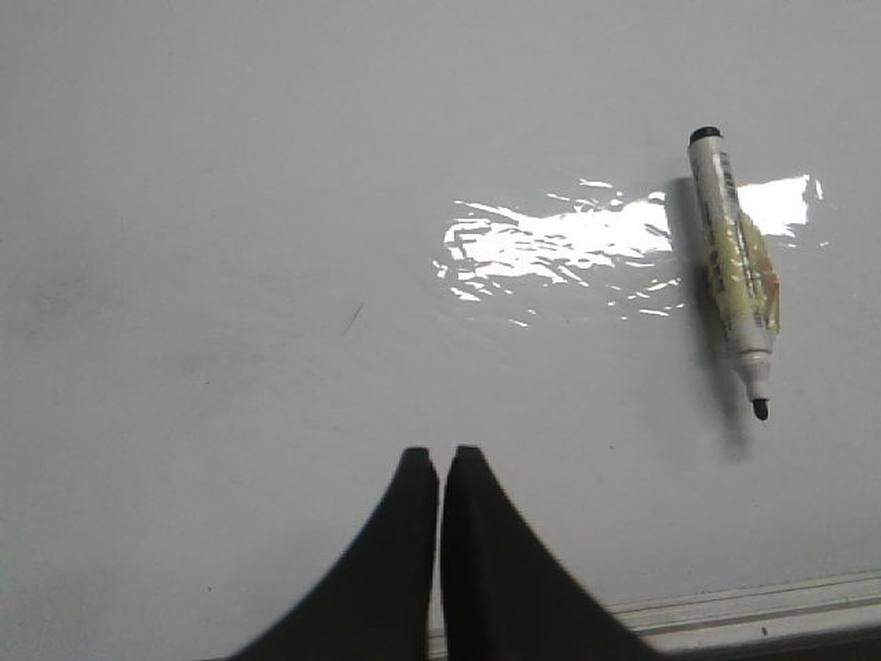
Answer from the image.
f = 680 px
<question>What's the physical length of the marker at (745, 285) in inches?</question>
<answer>4.0 inches.</answer>
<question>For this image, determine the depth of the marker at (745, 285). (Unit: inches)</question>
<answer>9.9 inches.</answer>
